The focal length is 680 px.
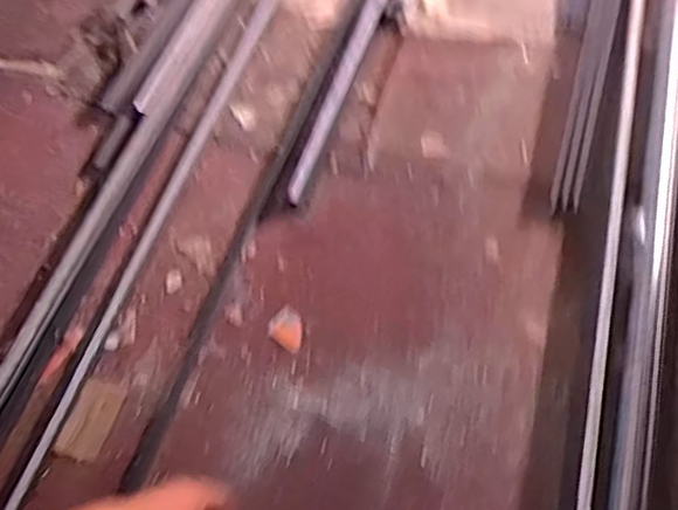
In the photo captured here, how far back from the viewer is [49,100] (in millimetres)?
2250

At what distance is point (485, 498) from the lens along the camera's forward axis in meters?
1.571

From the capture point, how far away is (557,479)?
154.7 centimetres

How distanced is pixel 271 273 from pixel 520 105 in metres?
0.945

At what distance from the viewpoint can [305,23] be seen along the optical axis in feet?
7.703

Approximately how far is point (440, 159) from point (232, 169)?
0.628 metres

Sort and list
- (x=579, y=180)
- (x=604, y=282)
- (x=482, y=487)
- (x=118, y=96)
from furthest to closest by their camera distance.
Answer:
(x=118, y=96) > (x=579, y=180) > (x=604, y=282) > (x=482, y=487)

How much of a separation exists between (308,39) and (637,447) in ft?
5.235

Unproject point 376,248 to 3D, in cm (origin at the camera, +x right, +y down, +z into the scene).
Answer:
(10.6, -1.8, 190.9)

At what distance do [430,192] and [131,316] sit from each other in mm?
901

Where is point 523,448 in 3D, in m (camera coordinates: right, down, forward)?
(0.435, 0.457, 1.616)

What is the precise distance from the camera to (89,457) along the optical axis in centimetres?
166.5

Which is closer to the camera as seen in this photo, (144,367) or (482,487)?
(482,487)

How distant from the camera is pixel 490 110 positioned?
2.116 meters

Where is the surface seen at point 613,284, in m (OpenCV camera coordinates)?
(0.700, 0.076, 1.747)

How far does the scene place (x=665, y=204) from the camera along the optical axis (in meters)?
1.833

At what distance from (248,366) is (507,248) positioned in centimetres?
77.4

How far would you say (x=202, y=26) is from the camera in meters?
2.345

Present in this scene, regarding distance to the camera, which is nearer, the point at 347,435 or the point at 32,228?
the point at 347,435

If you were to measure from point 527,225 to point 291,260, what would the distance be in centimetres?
67.0

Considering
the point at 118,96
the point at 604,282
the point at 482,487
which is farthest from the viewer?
the point at 118,96

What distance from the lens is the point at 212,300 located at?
1.840m

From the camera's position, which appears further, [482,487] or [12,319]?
[12,319]
